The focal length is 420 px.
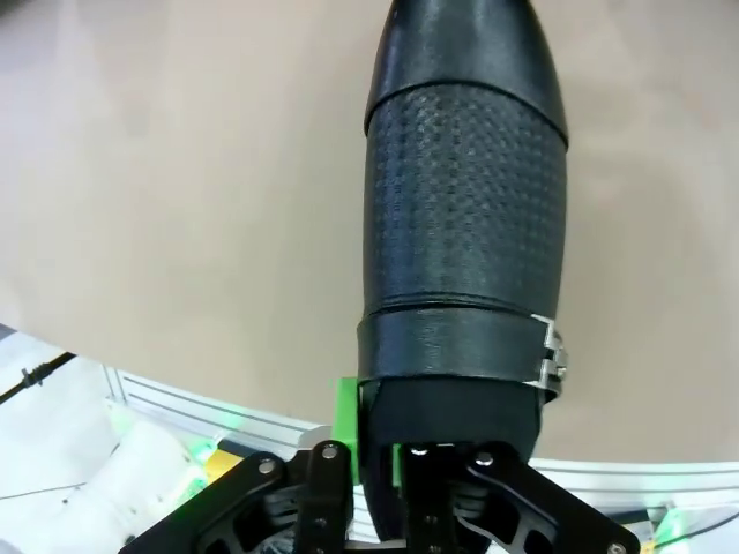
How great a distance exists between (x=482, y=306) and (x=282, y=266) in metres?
0.150

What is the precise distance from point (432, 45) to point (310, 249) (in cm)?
13.3

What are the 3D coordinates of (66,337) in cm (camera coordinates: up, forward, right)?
(-5.3, 33.7, -29.8)

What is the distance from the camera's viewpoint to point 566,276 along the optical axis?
0.192m

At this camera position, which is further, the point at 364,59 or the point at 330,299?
the point at 330,299

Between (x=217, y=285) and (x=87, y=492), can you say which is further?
(x=87, y=492)

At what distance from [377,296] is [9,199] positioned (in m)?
0.411

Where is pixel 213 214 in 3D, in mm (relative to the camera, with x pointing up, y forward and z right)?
(42, 236, -92)

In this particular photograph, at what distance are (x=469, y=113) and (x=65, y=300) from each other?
37.6cm

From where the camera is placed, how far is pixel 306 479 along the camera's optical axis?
95 mm

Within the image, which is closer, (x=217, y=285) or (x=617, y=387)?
(x=617, y=387)

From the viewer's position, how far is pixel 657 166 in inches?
6.28

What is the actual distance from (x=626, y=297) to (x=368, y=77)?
16.8 centimetres

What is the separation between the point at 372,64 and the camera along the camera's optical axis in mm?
181

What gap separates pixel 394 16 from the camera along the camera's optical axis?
12.6cm

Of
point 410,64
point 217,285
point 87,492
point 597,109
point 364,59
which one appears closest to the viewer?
point 410,64

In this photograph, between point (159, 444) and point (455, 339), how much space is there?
56.1cm

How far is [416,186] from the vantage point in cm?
11.7

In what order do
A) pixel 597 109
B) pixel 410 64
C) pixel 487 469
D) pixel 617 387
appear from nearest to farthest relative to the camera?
pixel 487 469 < pixel 410 64 < pixel 597 109 < pixel 617 387

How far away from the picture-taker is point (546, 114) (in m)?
0.118

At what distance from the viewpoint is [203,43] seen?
19.8 centimetres

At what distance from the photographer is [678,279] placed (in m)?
0.174

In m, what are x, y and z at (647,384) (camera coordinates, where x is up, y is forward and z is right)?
(-0.057, 0.197, 0.159)
